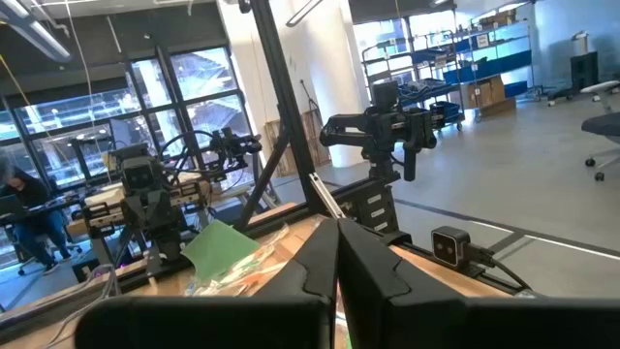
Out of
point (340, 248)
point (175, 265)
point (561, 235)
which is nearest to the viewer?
point (340, 248)

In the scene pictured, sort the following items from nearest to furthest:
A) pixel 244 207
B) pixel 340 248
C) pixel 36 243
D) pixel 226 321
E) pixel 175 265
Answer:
pixel 226 321
pixel 340 248
pixel 175 265
pixel 244 207
pixel 36 243

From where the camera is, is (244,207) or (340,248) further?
(244,207)

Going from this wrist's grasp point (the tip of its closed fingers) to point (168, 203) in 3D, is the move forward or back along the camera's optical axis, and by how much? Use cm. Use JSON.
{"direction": "forward", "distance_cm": 43.0}

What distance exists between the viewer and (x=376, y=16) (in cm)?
481.4

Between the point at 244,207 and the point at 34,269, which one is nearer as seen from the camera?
the point at 244,207

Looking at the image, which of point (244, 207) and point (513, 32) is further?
point (513, 32)

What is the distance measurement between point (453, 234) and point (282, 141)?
465 millimetres

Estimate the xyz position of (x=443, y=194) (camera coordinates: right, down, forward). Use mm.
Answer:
(1227, 159, 2930)

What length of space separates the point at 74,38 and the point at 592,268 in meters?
4.986

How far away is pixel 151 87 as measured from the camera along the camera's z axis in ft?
12.495

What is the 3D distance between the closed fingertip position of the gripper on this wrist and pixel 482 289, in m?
0.365

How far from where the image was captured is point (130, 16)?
3.758 m

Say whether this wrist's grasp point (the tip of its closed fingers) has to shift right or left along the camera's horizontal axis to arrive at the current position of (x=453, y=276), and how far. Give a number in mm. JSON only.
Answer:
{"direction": "right", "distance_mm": 184}

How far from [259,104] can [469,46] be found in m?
3.479

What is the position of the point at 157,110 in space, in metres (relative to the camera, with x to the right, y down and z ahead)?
(-1.900, -0.827, 3.834)

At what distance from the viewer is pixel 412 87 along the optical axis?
478.4 cm

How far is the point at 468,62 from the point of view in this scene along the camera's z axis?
16.327ft

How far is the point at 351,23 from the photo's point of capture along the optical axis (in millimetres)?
4483

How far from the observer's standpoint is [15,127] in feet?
11.085

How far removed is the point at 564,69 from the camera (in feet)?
15.925

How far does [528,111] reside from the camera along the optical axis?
547.8 cm

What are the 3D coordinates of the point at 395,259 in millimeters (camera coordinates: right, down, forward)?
(20, 19, 74)

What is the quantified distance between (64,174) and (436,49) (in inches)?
211.36

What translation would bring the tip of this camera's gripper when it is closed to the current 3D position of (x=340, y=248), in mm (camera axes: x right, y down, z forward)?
(-2, 0, -24)

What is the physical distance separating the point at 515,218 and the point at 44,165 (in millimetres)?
4634

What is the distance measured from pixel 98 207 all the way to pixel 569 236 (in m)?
2.305
